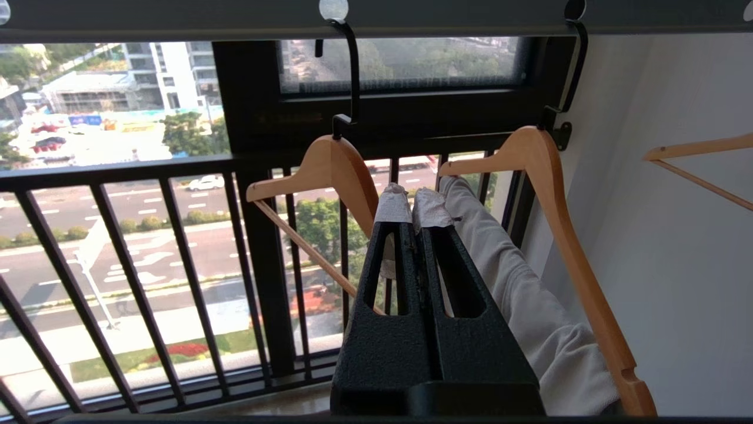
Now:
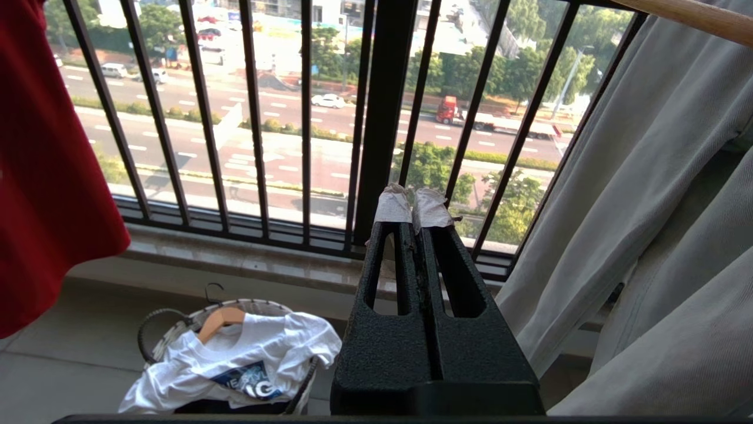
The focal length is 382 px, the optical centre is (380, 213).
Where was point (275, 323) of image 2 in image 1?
out of view
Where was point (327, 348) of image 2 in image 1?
out of view
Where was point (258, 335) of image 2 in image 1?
out of view
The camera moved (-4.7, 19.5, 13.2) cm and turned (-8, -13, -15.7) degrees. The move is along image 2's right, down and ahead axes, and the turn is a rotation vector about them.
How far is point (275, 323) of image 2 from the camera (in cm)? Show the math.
Match in image 1: out of view, so can't triangulate
Depth by eye ≈ 91.4 cm
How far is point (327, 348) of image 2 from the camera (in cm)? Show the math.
Match in image 1: out of view, so can't triangulate
Depth by eye ≈ 85.7 cm
